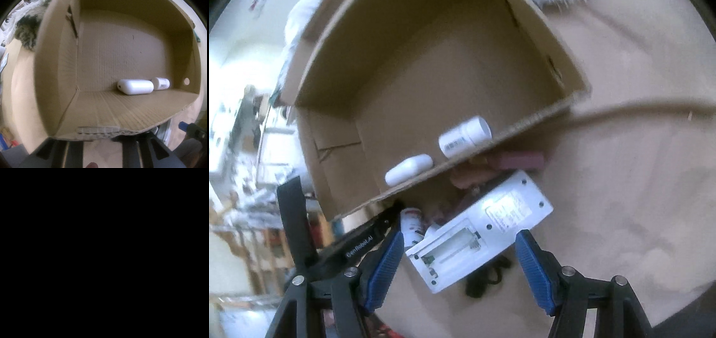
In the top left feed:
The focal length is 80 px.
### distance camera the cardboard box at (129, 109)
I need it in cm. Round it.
7 centimeters

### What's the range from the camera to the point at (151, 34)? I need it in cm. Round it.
14 centimeters

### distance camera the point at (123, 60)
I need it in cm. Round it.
14 centimeters

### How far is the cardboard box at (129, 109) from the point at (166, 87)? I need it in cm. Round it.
15 centimeters

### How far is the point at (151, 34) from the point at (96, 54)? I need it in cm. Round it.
16 centimeters

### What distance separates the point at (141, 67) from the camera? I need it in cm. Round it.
15 centimeters

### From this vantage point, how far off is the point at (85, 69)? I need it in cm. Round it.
13 centimeters

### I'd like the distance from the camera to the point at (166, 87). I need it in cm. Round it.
14 centimeters

